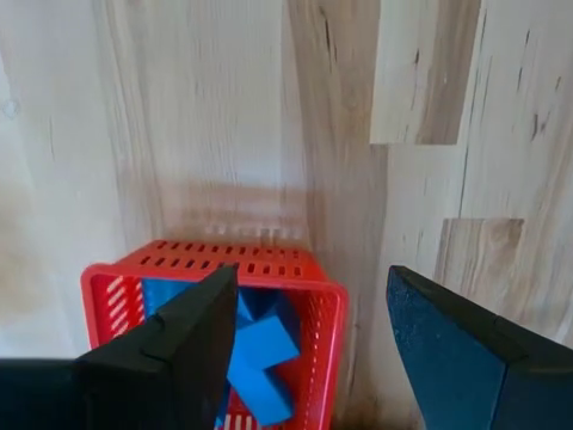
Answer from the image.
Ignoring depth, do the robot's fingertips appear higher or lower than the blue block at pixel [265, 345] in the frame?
higher
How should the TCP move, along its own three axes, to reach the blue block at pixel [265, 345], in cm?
2.0 centimetres left, 8.1 centimetres down, 7.7 centimetres forward
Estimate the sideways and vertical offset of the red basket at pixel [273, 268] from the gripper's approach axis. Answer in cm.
1.5 centimetres left, 3.1 centimetres down
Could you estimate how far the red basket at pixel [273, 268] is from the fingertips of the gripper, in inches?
3.2 inches
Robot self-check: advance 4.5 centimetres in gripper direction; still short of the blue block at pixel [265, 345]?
yes
